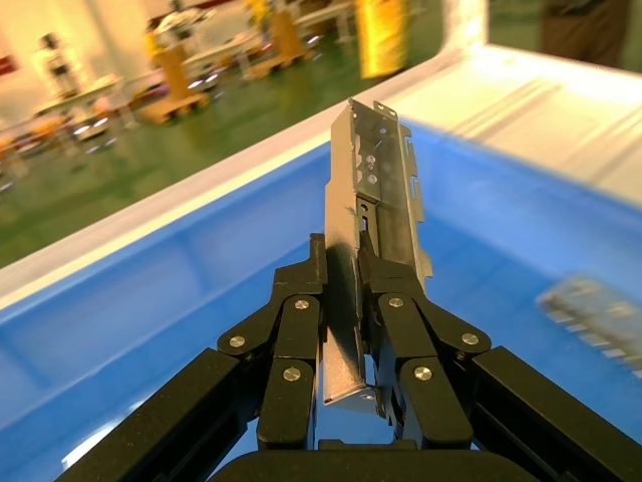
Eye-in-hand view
> Check whether the distance from the camera to point column 547, row 406 is below 210 millimetres. Yes or no?
yes
> camera to point column 230, row 299 longer than camera to point column 72, row 303? Yes or no?
yes
> In this picture, how far from the camera is point column 566, row 443? A rough figure will do.
Roughly 79 millimetres.
> In terms of depth, which comes first from the camera: point column 524, row 89 or point column 365, row 139?
Point column 365, row 139, I think.
> Find the real distance, not the image one, between point column 566, row 443 and point column 365, row 139. A rough figure will do.
I'd say 154 millimetres.
> How far does point column 559, row 132 lie from the point of view of this shot? A rough figure will do.
Its depth is about 474 millimetres.
